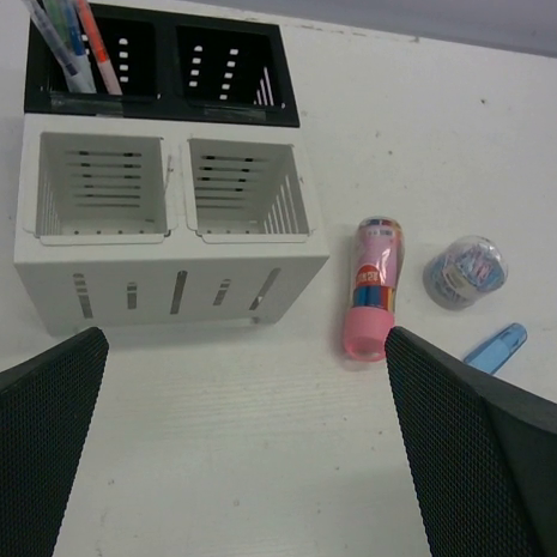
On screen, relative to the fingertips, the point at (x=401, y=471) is lower.
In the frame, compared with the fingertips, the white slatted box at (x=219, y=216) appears higher.
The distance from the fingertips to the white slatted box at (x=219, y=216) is 272 millimeters.
